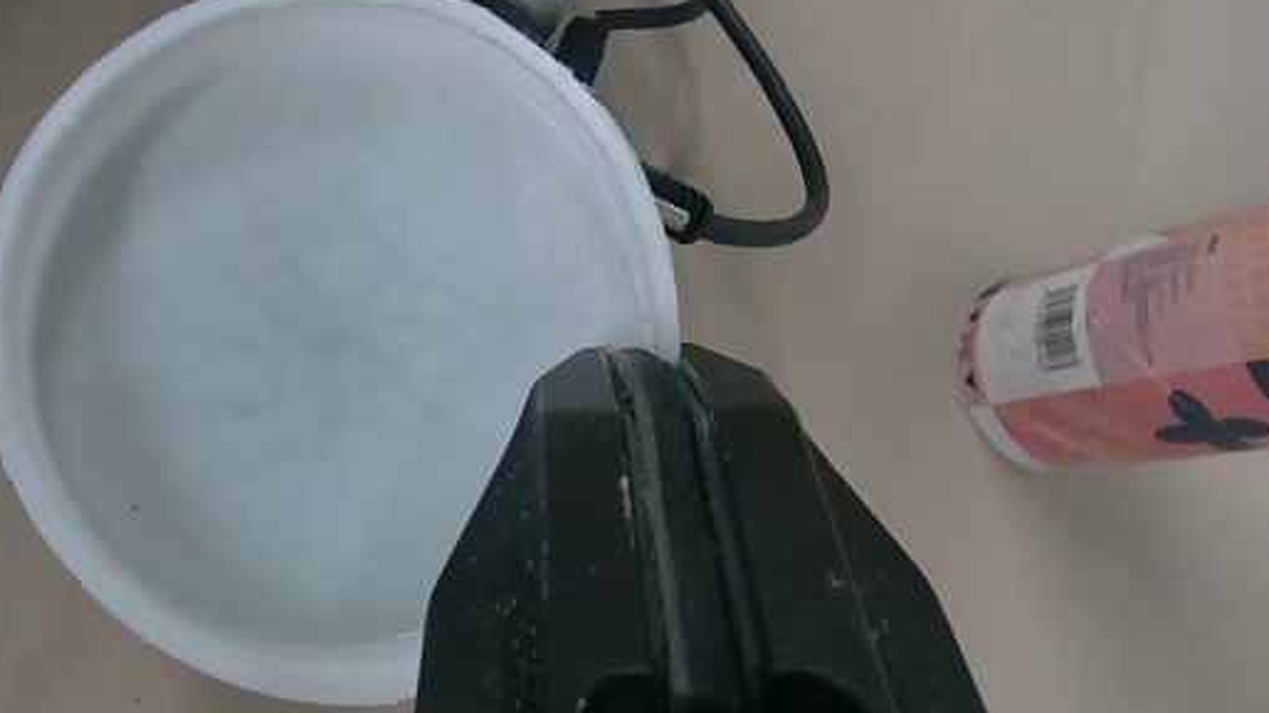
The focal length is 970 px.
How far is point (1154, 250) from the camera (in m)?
0.28
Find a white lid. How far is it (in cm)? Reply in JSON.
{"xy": [299, 240], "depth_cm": 11.2}
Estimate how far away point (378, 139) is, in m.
0.11
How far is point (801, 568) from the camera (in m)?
0.06
